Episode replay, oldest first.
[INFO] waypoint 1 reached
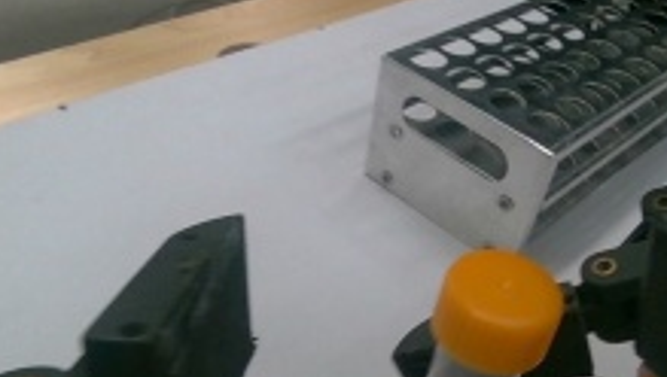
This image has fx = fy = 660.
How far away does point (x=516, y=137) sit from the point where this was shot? 28.8 centimeters
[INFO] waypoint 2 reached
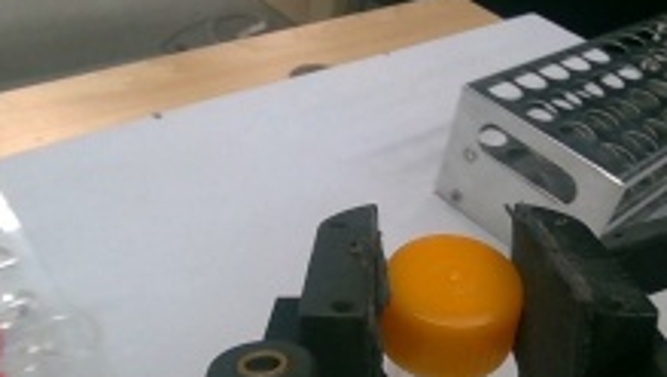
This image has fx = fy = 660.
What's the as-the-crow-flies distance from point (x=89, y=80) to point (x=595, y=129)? 35.1 centimeters
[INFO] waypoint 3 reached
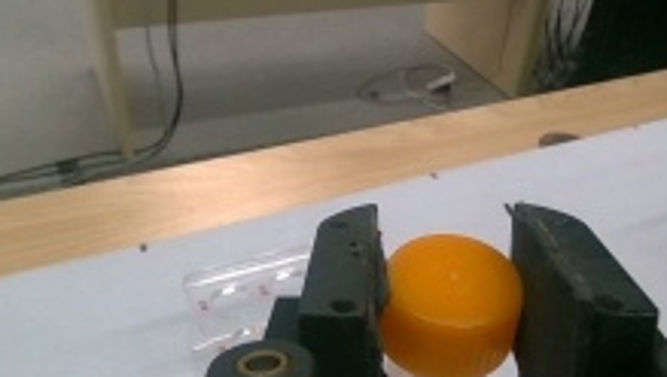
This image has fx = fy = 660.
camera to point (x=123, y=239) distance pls 42.2 centimeters
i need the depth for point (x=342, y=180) 48.8 centimeters
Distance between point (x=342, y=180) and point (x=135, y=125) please 142.0 centimeters
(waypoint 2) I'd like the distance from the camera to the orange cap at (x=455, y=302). 9.3 centimeters
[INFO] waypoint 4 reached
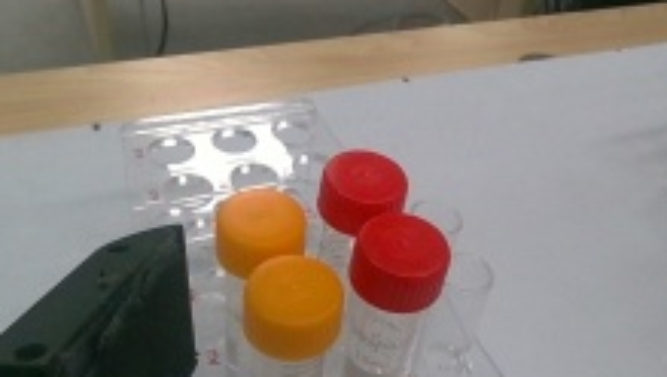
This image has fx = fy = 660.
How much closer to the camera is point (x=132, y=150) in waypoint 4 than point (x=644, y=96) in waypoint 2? 12.3 centimeters
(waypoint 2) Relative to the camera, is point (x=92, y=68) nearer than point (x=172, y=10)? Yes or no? yes
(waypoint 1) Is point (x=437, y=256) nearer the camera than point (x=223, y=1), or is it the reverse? point (x=437, y=256)
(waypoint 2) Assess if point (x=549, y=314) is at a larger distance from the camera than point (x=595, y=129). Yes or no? no
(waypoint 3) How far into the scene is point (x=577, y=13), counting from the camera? 189.5 centimeters
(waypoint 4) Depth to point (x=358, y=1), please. 221.9 centimeters
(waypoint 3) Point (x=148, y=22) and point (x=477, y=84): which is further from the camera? point (x=477, y=84)
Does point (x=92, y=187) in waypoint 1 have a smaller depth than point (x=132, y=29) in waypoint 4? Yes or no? yes
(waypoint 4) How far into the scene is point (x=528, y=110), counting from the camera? 44.1 centimeters
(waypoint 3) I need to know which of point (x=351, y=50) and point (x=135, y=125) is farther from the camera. point (x=351, y=50)
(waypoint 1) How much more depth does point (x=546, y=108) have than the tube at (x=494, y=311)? 19.8 centimeters
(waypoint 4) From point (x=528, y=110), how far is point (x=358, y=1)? 186.2 centimeters
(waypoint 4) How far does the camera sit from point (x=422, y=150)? 39.2 centimeters
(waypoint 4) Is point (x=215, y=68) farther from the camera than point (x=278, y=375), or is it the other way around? point (x=215, y=68)
